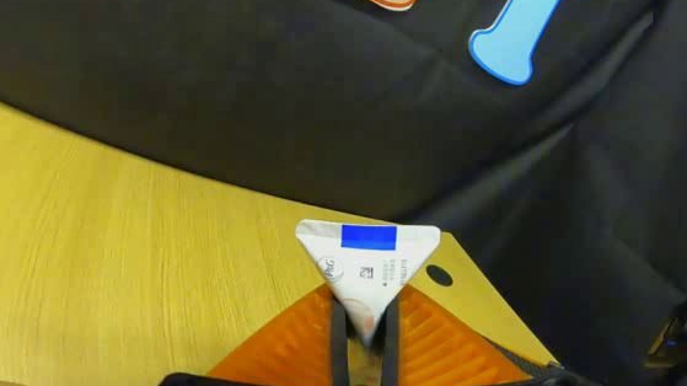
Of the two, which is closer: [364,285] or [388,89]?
[364,285]

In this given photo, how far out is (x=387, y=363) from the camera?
0.096m

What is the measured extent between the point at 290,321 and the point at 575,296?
0.788 meters

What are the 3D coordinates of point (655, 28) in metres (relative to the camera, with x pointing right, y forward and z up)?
(0.674, 0.577, 0.363)

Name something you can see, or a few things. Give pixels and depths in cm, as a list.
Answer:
- toothpaste (366, 267): 13.2 cm

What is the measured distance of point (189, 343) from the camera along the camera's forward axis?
0.314 m

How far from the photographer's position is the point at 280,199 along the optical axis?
1.936 ft

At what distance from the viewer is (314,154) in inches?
21.72

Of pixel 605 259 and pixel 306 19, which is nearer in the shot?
pixel 306 19

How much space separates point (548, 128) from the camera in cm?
67.8

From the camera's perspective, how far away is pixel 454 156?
0.644m

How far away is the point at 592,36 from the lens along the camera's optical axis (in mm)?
556

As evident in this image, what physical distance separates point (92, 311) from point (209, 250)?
0.171 meters

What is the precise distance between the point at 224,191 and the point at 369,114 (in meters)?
0.235

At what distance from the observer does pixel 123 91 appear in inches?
15.63

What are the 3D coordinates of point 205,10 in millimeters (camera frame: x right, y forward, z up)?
(-154, 361, 214)

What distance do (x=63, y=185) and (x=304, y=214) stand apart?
0.344 metres

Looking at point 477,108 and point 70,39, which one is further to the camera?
point 477,108
